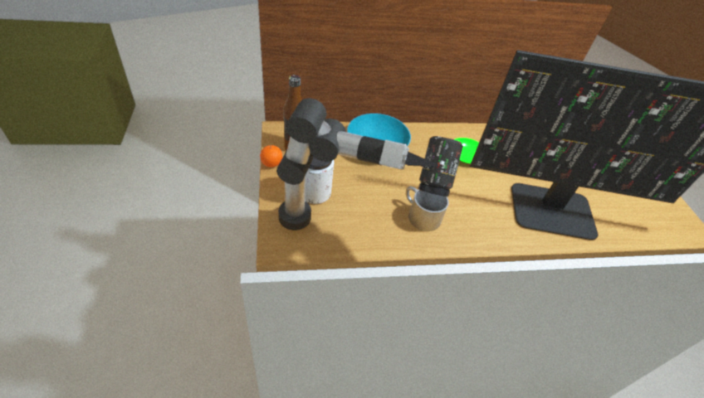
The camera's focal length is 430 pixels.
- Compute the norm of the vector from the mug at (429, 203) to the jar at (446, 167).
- Roughly 33.2 cm
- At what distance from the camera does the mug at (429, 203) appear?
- Roughly 114.5 cm
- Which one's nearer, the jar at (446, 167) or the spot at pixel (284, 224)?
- The jar at (446, 167)
